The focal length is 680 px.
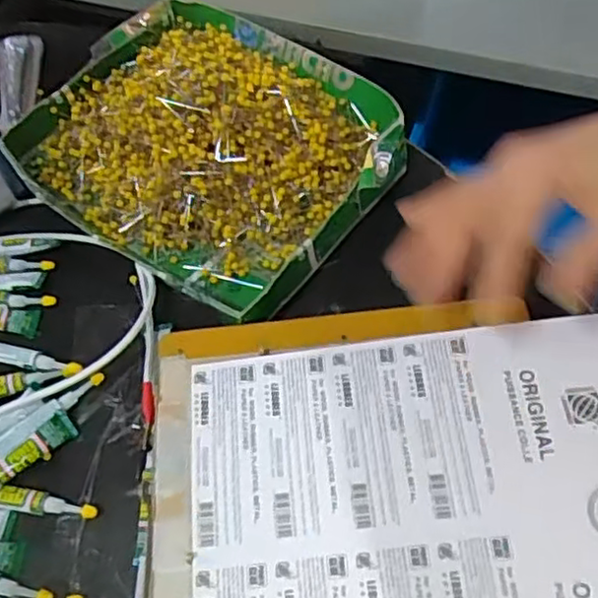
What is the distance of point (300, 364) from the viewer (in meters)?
0.405

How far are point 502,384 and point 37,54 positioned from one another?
503 millimetres

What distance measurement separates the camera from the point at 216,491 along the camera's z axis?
0.375m

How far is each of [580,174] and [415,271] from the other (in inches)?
3.79

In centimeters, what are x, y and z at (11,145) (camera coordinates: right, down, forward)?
(-23.4, -12.5, 55.5)

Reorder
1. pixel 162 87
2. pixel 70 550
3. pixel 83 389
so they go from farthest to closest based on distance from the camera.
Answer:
1. pixel 162 87
2. pixel 83 389
3. pixel 70 550

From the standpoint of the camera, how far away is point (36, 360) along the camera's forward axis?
0.463 metres

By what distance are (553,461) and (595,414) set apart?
0.037 m

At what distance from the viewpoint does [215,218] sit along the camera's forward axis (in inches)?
19.51

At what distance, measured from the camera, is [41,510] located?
41.5 cm

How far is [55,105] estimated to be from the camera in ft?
1.793

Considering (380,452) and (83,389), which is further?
(83,389)

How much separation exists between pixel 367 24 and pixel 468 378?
36.0cm

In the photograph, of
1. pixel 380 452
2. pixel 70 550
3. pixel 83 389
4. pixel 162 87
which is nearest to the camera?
pixel 380 452

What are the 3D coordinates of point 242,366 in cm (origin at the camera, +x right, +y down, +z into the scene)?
(-3.4, 4.1, 40.9)

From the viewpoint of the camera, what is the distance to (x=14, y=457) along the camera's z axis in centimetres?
42.4

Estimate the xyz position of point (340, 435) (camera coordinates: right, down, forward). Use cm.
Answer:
(2.3, 7.7, 38.1)

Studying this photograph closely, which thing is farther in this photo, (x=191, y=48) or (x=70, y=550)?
(x=191, y=48)

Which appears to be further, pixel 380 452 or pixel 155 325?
pixel 155 325

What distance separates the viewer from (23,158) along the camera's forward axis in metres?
0.556

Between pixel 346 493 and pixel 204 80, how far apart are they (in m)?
0.323

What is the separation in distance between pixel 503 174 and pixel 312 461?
0.184 meters

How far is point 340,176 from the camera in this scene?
49.8 cm
